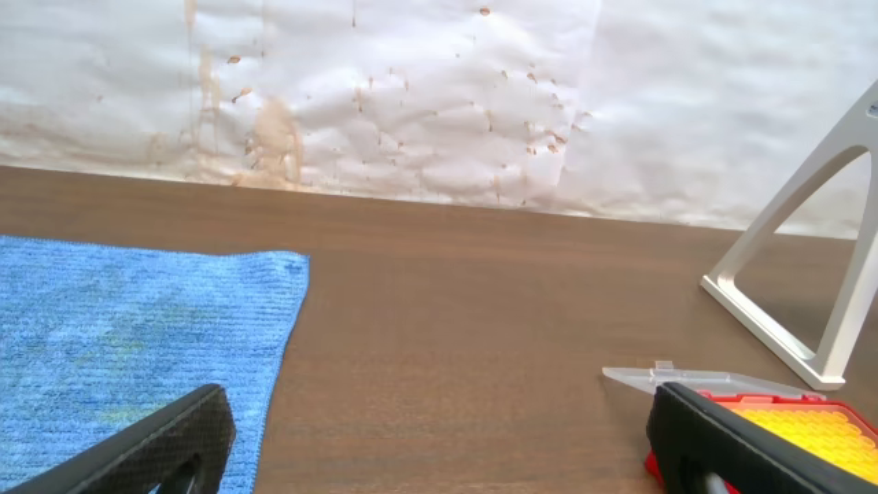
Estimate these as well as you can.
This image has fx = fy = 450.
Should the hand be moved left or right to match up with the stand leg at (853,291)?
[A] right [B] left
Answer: A
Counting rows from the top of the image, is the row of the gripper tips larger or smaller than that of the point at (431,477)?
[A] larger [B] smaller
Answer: B
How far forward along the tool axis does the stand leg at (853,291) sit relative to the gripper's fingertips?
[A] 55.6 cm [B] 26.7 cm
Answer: B
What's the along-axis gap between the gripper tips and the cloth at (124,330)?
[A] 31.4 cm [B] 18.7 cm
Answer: B
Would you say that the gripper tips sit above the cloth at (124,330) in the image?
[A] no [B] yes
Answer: A
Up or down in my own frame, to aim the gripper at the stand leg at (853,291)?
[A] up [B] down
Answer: B
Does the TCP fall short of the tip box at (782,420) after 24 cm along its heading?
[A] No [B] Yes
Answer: A
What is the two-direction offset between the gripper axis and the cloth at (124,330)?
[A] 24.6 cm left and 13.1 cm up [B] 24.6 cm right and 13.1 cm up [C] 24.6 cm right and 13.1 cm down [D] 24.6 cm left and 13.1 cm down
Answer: D
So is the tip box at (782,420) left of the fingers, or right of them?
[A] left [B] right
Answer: B
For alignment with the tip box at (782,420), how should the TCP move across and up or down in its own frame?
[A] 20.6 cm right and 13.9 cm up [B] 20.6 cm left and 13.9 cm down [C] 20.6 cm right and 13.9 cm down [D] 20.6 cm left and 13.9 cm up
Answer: C
